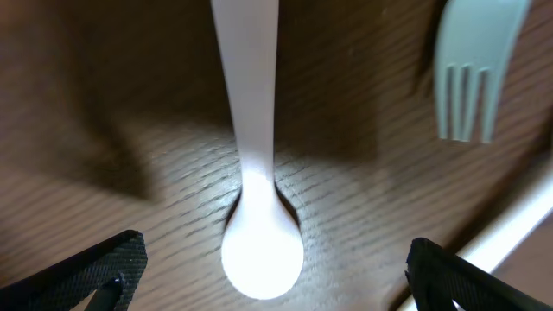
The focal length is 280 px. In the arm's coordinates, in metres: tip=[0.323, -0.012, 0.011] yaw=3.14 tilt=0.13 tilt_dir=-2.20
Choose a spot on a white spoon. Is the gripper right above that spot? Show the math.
White spoon: at (262, 249)
Spot straight below the gripper: (270, 224)
Offset right in the image ≈ -0.004 m
Offset up in the image ≈ -0.012 m
Image right, in the arm's axes = (cos(yaw), sin(yaw)) = (cos(3.14), sin(3.14)) = (-1.000, 0.002)
Image up, in the arm's axes = (-sin(yaw), cos(yaw)) = (-0.002, -1.000)
Move = offset right · image right + offset up · image up = -0.004 · (-1.000, 0.002) + (-0.012) · (-0.002, -1.000) = (0.004, 0.012) m
Goal = tip + move = (0.323, -0.012) + (0.004, 0.012) = (0.327, 0.000) m
Distance to move = √(0.004² + 0.012²) = 0.013 m
Lined up (within 0.02 m)? 0.013 < 0.02, so yes
